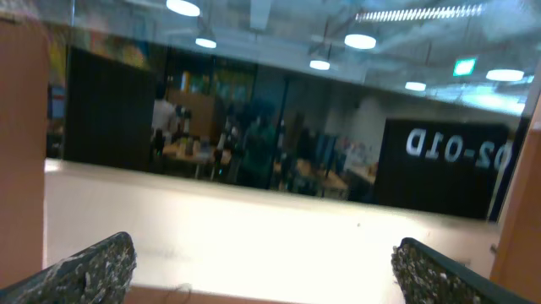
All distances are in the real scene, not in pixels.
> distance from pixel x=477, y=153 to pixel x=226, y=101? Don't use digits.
ninety-five centimetres
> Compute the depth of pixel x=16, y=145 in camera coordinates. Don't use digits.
seventy-four centimetres
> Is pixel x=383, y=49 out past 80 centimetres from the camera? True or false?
true
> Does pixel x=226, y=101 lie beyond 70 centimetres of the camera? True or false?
true
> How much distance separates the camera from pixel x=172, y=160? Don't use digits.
one hundred one centimetres
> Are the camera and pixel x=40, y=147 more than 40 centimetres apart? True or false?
true
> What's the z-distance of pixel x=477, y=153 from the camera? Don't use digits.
one hundred two centimetres
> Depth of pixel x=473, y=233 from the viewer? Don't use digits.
one hundred four centimetres
